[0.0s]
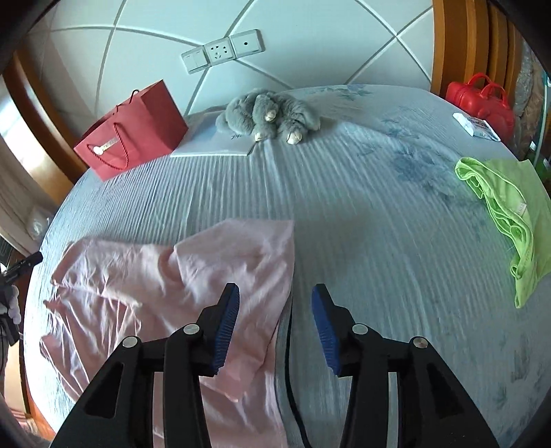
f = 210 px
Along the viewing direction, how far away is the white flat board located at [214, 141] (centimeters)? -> Around 33.7 centimeters.
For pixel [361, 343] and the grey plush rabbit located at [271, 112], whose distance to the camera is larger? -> The grey plush rabbit located at [271, 112].
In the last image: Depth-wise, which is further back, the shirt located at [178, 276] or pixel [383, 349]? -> The shirt located at [178, 276].
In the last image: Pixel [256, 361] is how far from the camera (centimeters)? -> Around 14.7 centimeters.
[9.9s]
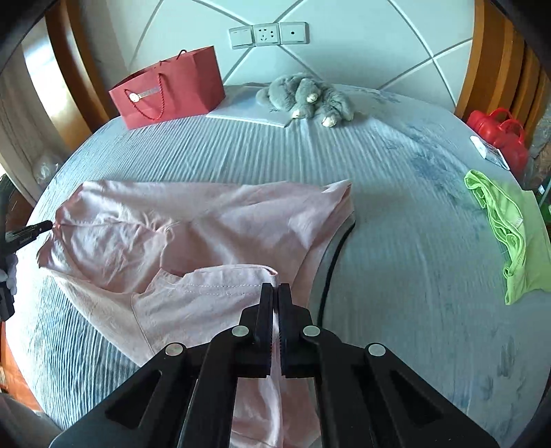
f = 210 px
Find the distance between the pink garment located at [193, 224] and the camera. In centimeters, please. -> Around 20.2 centimeters.
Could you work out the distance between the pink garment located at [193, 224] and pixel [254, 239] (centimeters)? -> Around 6.6 centimeters.
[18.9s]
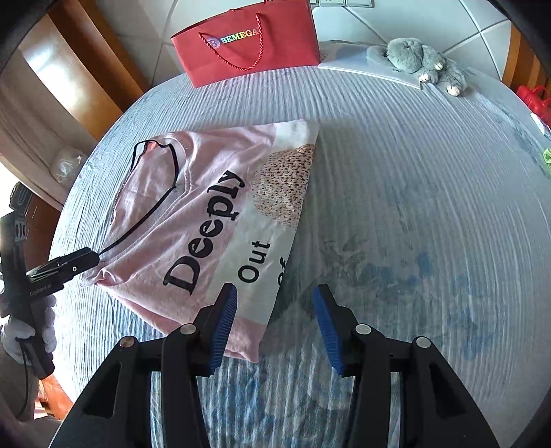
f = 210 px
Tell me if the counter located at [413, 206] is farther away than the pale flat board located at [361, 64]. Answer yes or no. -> No.
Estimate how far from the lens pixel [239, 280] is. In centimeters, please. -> Around 14.6 centimeters.
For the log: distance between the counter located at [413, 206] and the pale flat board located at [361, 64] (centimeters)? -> Around 28.5 centimeters.
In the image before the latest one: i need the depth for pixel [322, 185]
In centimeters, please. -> Around 23.6 centimeters.
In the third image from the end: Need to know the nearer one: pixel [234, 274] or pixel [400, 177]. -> Pixel [234, 274].
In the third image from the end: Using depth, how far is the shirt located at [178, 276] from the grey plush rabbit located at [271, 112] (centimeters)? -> Around 24.5 centimeters.
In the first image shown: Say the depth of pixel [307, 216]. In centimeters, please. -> Around 21.8 centimeters.
